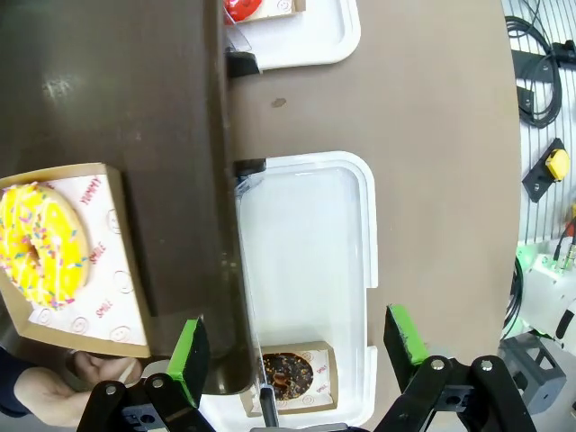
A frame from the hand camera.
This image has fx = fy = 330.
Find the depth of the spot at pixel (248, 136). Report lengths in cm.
Roughly 39.2 cm from the viewpoint.
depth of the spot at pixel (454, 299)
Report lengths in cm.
About 44.8 cm.
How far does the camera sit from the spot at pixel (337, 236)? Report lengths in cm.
Approximately 41.6 cm.
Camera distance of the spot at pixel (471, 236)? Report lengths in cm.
The spot at pixel (471, 236) sits about 42.4 cm away.
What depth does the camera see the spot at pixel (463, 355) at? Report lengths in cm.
About 47.6 cm.
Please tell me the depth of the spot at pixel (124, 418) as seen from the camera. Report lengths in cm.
8.1 cm or so.
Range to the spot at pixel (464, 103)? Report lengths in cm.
38.0 cm from the camera.
